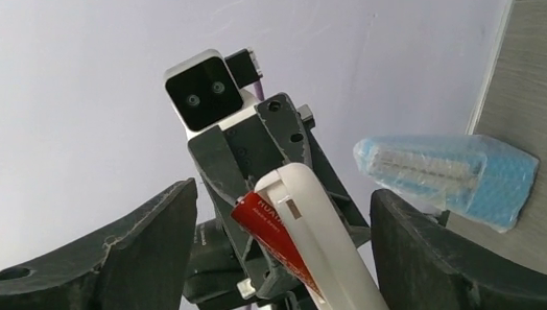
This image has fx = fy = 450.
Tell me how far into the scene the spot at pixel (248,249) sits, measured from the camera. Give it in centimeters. 24
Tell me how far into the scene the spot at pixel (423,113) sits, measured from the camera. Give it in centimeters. 72
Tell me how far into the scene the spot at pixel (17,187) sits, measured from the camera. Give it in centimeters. 64
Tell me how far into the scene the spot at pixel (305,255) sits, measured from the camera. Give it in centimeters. 11
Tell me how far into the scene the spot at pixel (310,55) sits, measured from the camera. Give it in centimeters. 66
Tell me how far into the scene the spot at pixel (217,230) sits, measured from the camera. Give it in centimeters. 34
